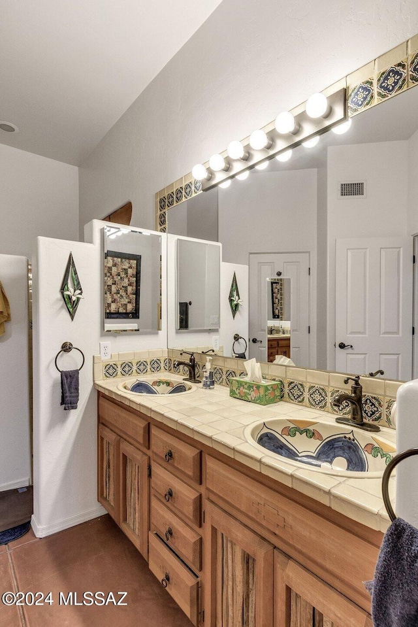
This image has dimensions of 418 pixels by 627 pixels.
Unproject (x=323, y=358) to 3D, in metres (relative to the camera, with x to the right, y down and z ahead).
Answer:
(0.48, 0.19, 1.44)

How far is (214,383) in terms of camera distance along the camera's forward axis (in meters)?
1.99

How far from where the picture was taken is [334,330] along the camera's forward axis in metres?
1.41

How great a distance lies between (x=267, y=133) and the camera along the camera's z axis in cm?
166

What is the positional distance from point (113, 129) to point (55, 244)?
1711 millimetres

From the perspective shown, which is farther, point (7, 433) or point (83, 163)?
point (83, 163)

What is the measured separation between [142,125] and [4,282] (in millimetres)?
1609

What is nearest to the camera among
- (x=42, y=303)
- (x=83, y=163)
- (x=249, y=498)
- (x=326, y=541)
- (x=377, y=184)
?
(x=326, y=541)

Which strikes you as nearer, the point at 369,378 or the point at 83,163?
the point at 369,378

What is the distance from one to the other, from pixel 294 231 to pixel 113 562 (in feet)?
6.32

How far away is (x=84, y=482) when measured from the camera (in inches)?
84.7

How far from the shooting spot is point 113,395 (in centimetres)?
185

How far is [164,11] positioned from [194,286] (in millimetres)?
1620

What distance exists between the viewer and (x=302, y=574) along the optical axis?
34.2 inches

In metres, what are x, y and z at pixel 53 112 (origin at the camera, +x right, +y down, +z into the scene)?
(-1.32, -1.70, 2.89)

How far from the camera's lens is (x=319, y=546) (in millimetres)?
833

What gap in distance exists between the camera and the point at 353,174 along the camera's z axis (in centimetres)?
132

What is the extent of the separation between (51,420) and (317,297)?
5.44 ft

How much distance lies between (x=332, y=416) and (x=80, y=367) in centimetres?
146

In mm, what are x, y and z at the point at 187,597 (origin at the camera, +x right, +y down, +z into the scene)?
(-77, 1030, 1242)

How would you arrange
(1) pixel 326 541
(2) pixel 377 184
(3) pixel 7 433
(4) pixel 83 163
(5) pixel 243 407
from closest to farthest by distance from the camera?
(1) pixel 326 541
(2) pixel 377 184
(5) pixel 243 407
(3) pixel 7 433
(4) pixel 83 163

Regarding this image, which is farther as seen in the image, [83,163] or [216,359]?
[83,163]

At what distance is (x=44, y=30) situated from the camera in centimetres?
214
